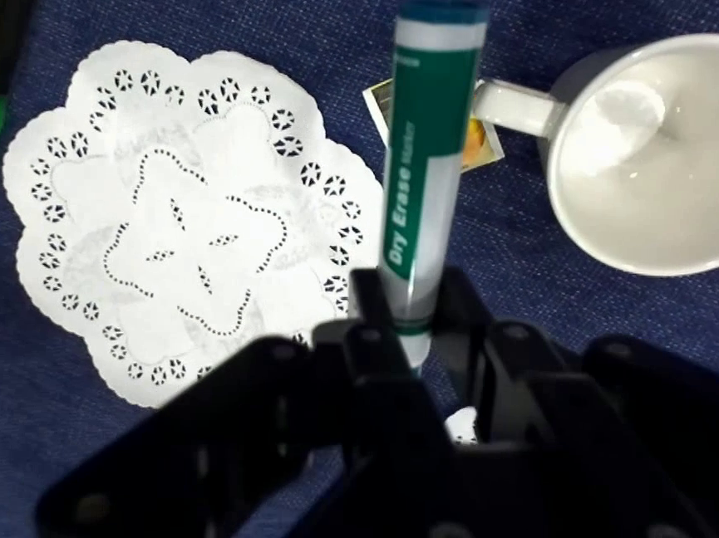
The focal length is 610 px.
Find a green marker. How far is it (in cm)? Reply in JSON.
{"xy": [433, 122], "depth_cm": 13.2}
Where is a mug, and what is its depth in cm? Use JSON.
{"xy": [681, 180], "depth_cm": 27.9}
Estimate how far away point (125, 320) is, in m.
0.41
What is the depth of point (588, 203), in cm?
29.1
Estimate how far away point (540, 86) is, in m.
0.32
